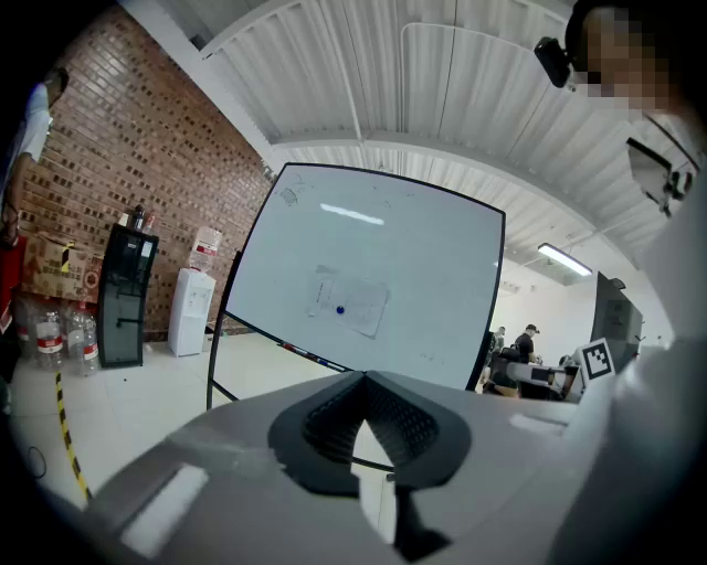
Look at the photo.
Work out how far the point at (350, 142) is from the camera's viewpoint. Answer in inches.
55.3

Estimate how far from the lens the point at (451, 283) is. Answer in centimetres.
62.9

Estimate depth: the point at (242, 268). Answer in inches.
30.1

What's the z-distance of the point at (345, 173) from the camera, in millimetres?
736

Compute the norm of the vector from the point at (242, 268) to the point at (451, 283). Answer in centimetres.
98.8

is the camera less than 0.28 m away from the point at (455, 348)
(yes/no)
no

